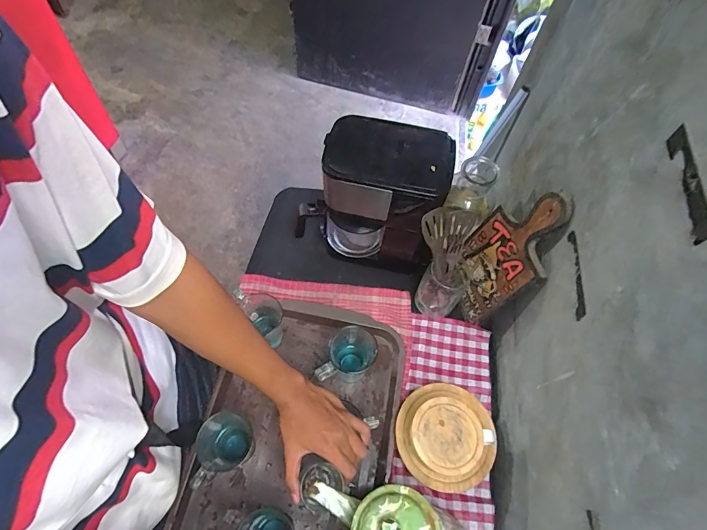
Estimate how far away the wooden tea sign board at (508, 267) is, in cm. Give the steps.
Edges: (567, 197), (465, 321)
Real span ≈ 26.8 cm
Span in pixels = √((567 - 465)² + (321 - 197)²) = 161 px
Focal length ≈ 400 px
Depth = focal length × real span / span in pixels = 400 × 26.8 / 161 = 66.6 cm
